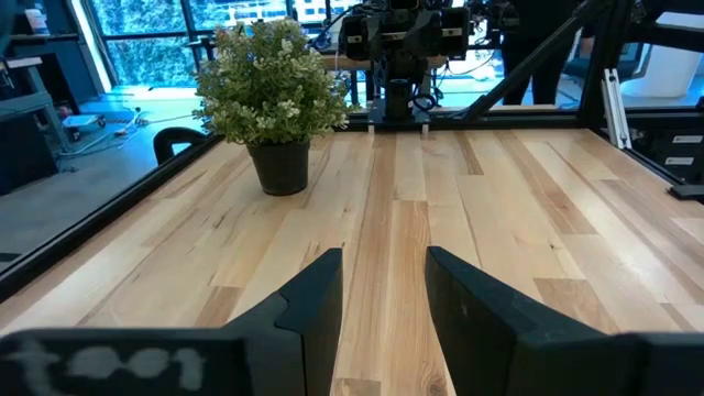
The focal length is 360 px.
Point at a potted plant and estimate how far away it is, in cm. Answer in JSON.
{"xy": [270, 91], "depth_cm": 39.4}
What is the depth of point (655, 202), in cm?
42.6
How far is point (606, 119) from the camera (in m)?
0.632
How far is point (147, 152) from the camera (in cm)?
318.7
